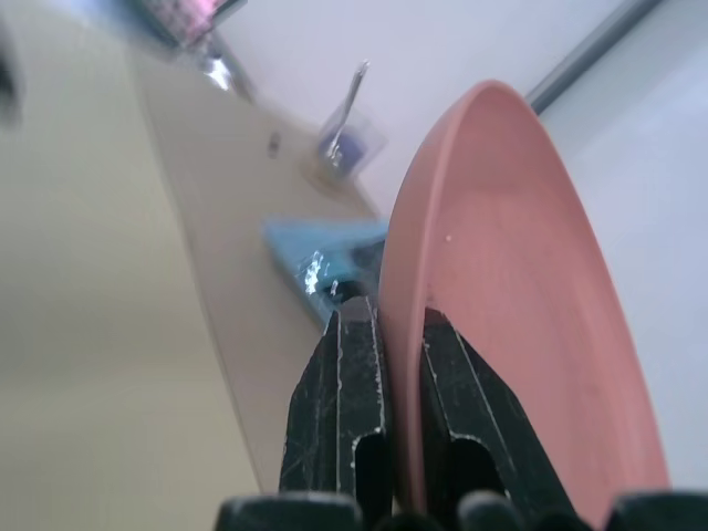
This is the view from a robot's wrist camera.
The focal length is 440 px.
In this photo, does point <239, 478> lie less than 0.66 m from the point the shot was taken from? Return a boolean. true
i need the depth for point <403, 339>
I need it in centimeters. Its depth is about 7.3 cm.
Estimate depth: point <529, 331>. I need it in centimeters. Point <529, 331> sits about 17.4 cm away.
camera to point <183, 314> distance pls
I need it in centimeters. 34.8 cm or so.
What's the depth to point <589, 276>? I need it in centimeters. Somewhere near 20.8 cm.
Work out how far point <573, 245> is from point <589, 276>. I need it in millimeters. Around 19 mm, point to point.
